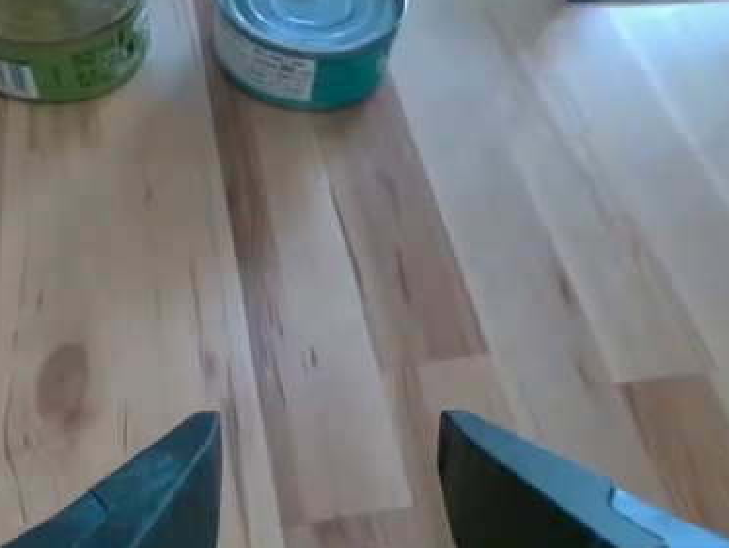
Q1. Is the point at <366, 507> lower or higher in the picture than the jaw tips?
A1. Lower.

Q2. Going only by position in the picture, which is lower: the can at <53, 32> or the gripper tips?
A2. The gripper tips.

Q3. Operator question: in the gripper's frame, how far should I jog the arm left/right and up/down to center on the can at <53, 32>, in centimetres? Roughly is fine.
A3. 10 centimetres to the left, 8 centimetres up.

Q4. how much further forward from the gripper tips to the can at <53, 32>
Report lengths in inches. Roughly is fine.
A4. Approximately 7 inches.

